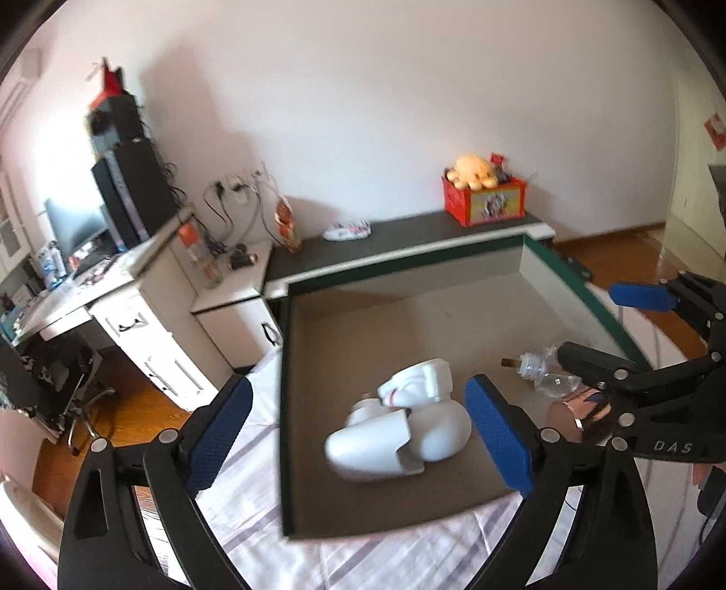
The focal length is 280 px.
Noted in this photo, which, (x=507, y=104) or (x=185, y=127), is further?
(x=507, y=104)

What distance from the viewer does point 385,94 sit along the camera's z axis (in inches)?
34.92

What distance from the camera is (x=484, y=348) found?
24.1 centimetres

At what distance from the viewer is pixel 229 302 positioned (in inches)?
35.92

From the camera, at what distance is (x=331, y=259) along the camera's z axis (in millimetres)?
1032

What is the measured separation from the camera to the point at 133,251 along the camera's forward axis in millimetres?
723

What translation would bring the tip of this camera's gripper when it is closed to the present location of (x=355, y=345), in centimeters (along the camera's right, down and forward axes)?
(-0.1, 1.1, 14.3)

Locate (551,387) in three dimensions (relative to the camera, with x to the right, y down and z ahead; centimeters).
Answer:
(15.8, 7.2, 17.8)

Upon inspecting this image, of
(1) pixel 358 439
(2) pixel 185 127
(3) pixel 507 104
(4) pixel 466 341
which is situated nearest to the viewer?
(1) pixel 358 439

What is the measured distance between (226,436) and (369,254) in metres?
0.953

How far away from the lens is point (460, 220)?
107.6 cm

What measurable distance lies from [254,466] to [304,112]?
3.670ft

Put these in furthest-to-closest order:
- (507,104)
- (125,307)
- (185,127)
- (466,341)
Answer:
(507,104), (185,127), (125,307), (466,341)

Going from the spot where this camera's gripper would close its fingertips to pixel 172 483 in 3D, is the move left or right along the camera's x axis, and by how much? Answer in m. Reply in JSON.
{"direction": "left", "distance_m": 0.046}

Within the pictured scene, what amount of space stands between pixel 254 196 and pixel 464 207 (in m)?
0.858

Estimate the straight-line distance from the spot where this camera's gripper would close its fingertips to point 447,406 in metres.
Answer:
0.078

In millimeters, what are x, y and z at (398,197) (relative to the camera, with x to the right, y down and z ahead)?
(182, -446, 1163)

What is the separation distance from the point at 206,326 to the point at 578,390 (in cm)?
110.8

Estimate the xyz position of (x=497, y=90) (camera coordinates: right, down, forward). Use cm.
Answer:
(63.7, -93.9, 87.6)

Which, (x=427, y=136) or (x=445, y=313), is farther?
(x=427, y=136)

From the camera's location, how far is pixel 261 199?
1084mm

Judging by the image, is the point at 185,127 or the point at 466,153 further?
the point at 466,153

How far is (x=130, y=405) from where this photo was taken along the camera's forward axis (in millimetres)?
1111

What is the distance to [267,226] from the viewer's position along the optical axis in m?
1.161

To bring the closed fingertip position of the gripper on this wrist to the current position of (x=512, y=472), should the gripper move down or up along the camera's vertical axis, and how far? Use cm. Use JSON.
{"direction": "down", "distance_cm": 1.8}

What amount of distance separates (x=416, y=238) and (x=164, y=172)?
1118 mm

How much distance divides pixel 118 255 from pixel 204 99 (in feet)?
2.269
